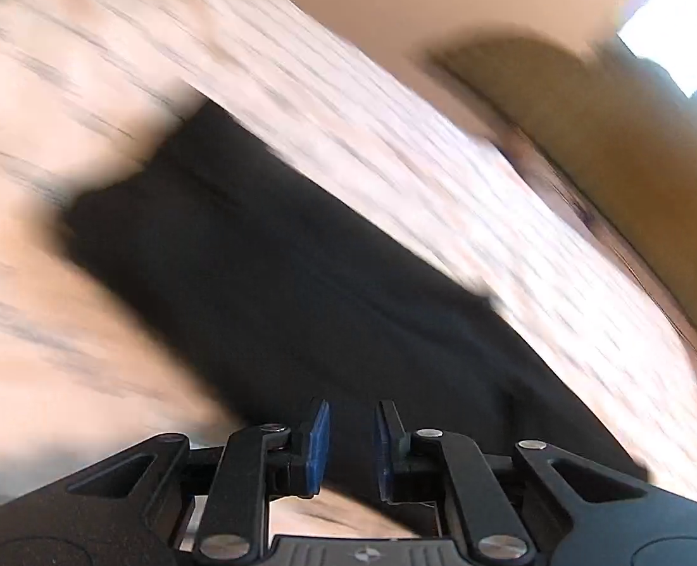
If you measured straight from pixel (233, 302) to pixel (414, 54) with a ruler, what would you get? Use a full sentence.

The Euclidean distance from pixel (233, 302) to pixel (414, 54) measures 1393 millimeters.

Does pixel (233, 302) lie beyond 330 millimeters of the camera? Yes or no?

no

From where the camera is, is pixel (540, 74) the more distant one compared to pixel (591, 295)? Yes or no?

yes

Where along the depth axis is pixel (369, 97), counting from the camera? Use a full sentence.

The distance from the camera to pixel (369, 97) comes out to 556 millimeters.

